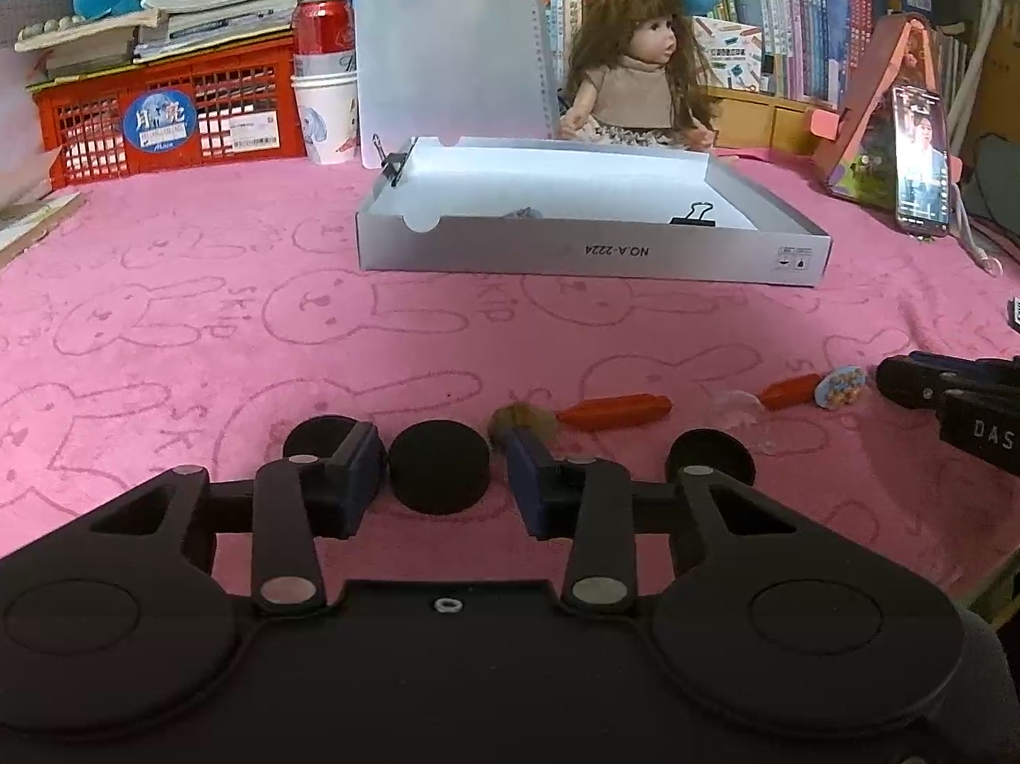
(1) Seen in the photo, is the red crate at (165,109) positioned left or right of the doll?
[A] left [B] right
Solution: A
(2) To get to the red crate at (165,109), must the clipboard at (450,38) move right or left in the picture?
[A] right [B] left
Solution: B
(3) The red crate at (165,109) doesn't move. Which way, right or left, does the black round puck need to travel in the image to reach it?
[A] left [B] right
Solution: A
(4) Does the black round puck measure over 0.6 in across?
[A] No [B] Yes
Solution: B
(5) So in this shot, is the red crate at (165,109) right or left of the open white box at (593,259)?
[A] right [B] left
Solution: B
